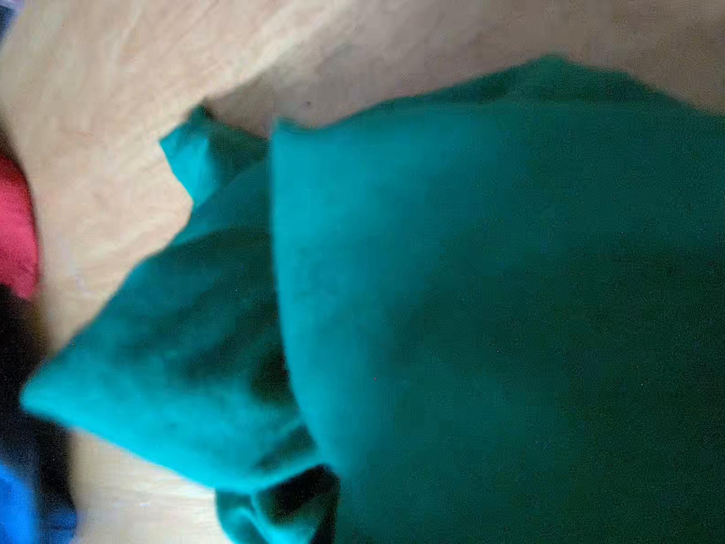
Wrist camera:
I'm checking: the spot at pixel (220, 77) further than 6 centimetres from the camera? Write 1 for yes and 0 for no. 1
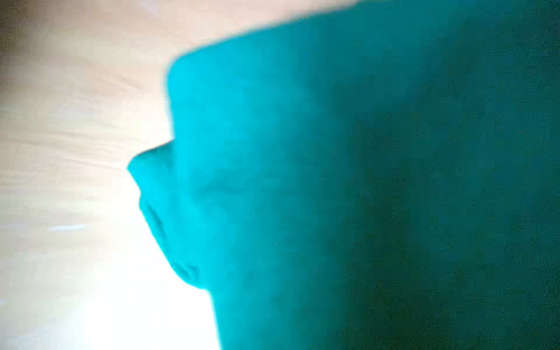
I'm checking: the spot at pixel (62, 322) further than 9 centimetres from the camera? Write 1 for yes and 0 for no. 1
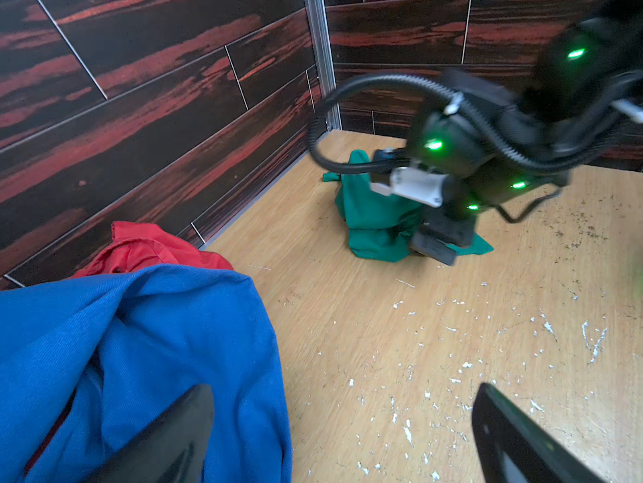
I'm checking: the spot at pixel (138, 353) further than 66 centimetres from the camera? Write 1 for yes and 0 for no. 0
